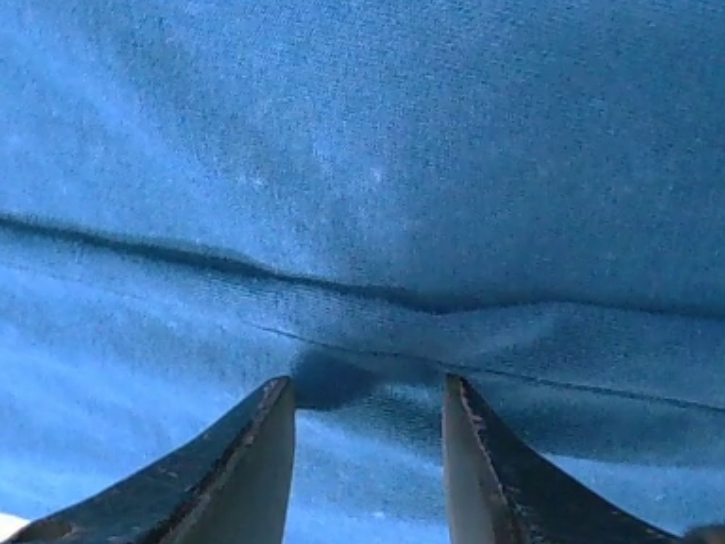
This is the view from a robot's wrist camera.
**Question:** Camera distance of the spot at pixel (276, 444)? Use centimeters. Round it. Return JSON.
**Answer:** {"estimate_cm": 13}

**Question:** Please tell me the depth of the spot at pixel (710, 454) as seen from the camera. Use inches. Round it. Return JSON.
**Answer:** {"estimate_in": 5}

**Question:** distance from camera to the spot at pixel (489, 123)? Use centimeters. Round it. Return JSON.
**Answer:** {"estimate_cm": 10}

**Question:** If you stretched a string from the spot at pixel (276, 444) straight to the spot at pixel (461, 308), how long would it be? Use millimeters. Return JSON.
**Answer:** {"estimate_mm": 39}

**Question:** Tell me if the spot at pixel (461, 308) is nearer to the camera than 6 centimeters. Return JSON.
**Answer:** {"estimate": false}

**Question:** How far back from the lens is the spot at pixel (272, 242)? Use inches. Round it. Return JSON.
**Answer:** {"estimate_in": 5}

